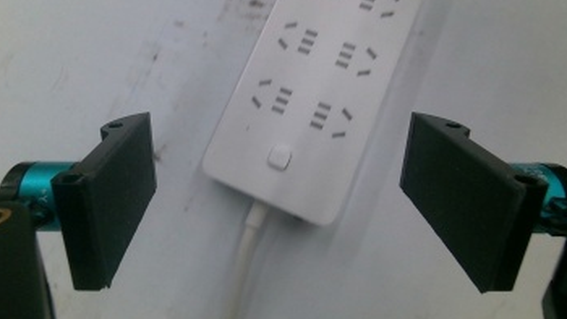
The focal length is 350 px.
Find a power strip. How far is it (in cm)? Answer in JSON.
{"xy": [284, 151], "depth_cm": 20.6}
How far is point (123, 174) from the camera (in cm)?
8.7
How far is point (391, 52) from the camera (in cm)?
21.3
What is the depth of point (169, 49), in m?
0.264
